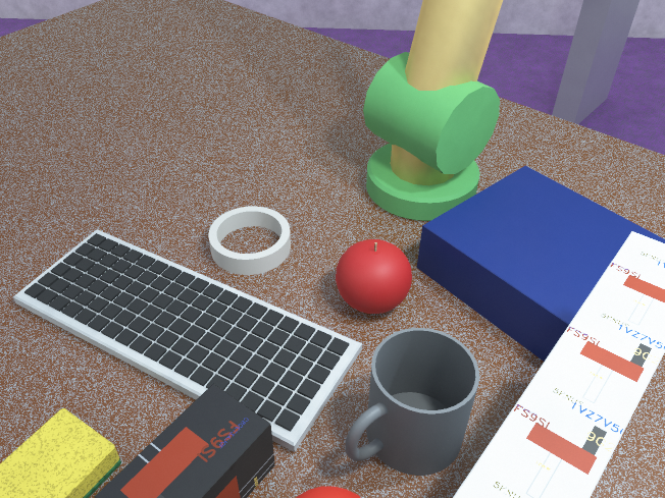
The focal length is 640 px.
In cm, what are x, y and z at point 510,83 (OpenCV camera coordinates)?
(64.7, -60.7, 237.6)

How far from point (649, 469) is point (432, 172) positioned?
382 mm

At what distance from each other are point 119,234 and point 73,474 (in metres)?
0.335

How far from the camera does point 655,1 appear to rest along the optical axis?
8.377 ft

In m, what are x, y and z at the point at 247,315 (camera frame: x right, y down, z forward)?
(-0.088, 0.068, 0.648)

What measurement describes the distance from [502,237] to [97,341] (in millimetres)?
427

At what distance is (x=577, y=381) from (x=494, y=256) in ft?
0.897

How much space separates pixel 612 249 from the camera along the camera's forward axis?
0.659 metres

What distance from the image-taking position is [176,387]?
0.594 m

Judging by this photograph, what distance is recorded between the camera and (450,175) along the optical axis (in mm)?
791

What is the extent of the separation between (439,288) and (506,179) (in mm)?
154

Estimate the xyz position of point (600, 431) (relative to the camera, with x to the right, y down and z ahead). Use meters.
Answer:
(0.147, 0.101, 0.361)

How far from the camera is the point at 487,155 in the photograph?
35.22 inches

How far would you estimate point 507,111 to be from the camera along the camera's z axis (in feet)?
3.220

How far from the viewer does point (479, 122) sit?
2.417ft

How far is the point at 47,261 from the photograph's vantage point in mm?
729

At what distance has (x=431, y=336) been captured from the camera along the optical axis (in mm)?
541
